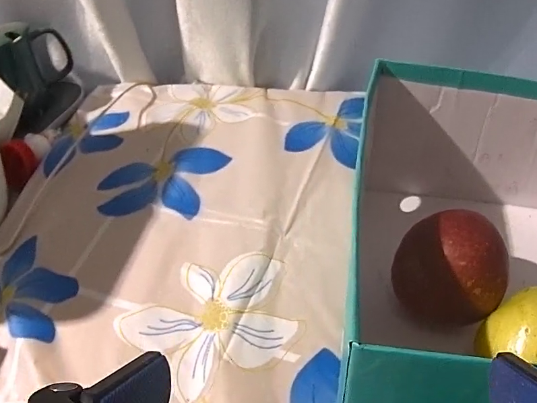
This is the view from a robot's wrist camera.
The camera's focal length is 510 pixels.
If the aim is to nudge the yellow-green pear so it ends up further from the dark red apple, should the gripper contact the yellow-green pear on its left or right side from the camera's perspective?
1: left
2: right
1
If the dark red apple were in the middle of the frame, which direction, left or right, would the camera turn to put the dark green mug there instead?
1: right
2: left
2
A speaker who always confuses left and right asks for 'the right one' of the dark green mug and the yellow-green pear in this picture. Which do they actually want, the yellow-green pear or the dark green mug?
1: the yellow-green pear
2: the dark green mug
2
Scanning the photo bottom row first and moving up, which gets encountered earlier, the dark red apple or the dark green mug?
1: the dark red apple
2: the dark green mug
1
